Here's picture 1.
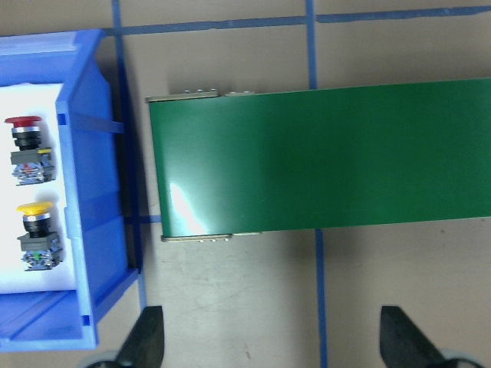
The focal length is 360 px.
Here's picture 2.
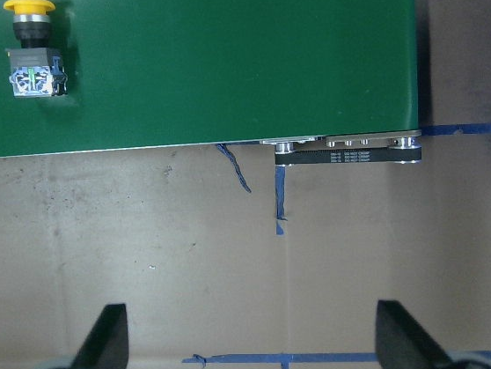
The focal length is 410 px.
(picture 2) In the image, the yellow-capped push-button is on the left.
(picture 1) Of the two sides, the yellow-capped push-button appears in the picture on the left.
